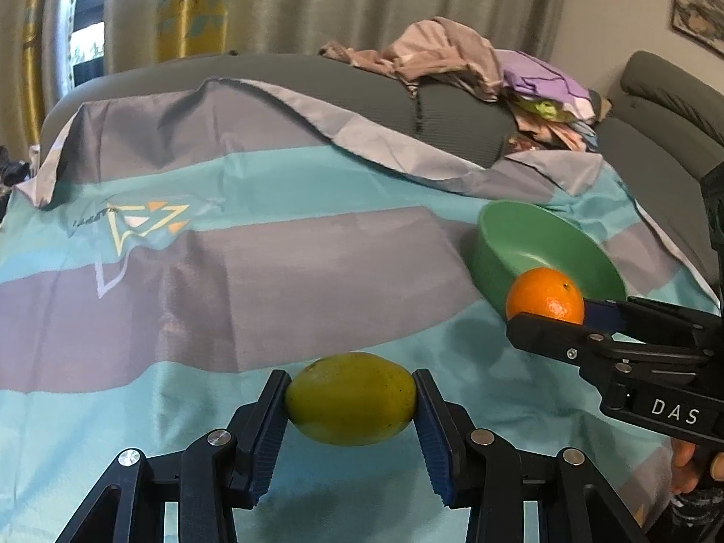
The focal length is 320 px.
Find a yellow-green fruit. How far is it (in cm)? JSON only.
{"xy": [356, 398], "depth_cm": 9.6}
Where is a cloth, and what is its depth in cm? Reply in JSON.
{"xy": [442, 48], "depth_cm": 49.0}
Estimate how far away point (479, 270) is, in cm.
30.6
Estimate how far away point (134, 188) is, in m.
0.407
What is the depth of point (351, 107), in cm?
51.2
